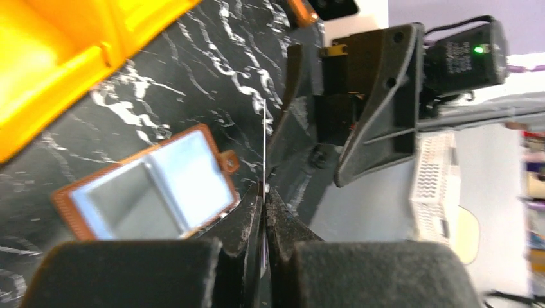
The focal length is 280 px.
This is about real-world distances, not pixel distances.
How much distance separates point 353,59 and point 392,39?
4.3 centimetres

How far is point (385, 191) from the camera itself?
2.237 ft

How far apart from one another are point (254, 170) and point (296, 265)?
13.72 inches

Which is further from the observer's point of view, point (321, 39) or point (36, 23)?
point (321, 39)

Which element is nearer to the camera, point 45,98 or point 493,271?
point 45,98

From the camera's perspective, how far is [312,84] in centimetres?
26.7

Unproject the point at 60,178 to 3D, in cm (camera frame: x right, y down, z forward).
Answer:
(-17.0, 1.8, 22.5)

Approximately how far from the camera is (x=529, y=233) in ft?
6.825

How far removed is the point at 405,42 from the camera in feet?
0.635

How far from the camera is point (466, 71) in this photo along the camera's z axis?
0.791ft

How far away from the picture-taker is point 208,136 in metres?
0.317

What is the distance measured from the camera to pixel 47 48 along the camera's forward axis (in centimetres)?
22.3

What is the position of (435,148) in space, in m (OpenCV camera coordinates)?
(0.527, -0.026, 0.864)

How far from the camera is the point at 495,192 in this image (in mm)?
1973

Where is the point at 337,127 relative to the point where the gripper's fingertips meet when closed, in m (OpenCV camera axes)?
(0.070, -0.046, 0.118)

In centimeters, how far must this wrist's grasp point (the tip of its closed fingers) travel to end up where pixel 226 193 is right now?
18.3

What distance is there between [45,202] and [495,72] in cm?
38.1

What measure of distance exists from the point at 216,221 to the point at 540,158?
3.363 meters

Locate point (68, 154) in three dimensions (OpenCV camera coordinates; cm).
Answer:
(-16.7, -0.2, 23.1)

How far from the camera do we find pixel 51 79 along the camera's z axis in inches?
7.45

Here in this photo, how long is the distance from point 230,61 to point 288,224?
12.50 inches

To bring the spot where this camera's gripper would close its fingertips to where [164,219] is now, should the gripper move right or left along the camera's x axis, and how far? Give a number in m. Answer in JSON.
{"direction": "left", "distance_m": 0.100}

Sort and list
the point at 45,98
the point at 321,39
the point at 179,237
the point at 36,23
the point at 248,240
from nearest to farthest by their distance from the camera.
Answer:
1. the point at 248,240
2. the point at 45,98
3. the point at 36,23
4. the point at 179,237
5. the point at 321,39

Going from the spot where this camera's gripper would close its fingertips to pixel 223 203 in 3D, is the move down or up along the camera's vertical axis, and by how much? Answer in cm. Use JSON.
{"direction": "down", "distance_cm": 3.7}

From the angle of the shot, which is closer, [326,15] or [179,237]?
[326,15]

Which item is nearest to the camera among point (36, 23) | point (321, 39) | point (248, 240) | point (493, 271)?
point (248, 240)

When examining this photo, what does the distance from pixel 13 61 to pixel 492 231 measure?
8.002 feet
